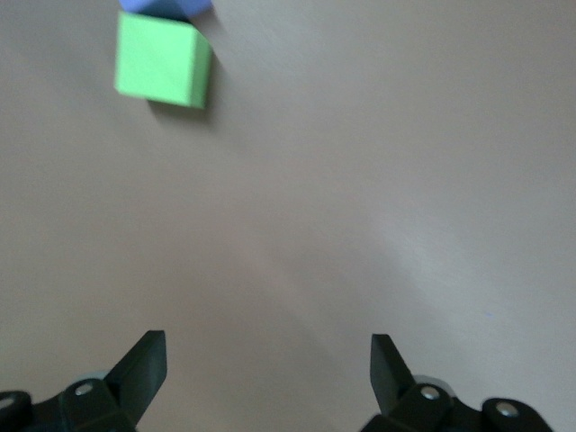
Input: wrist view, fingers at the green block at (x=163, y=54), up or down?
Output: Up
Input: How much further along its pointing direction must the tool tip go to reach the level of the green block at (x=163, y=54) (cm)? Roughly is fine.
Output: 13 cm
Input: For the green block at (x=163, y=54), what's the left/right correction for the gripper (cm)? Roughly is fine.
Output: Left 9 cm
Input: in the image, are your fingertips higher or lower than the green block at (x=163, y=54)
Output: Lower
